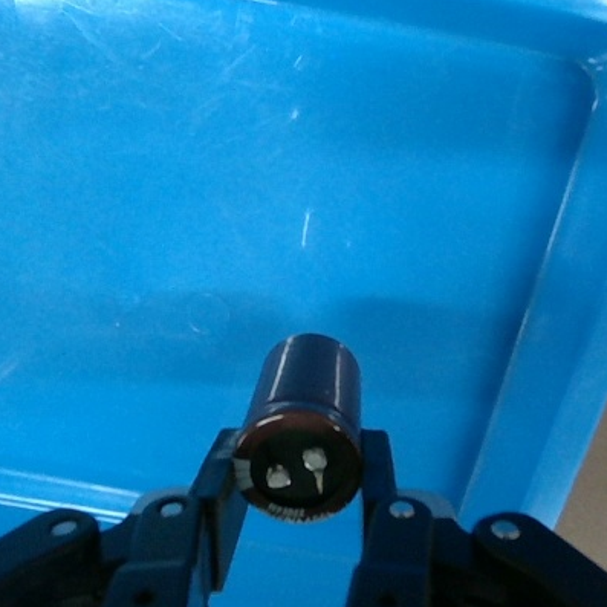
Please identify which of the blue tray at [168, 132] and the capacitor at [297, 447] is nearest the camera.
the capacitor
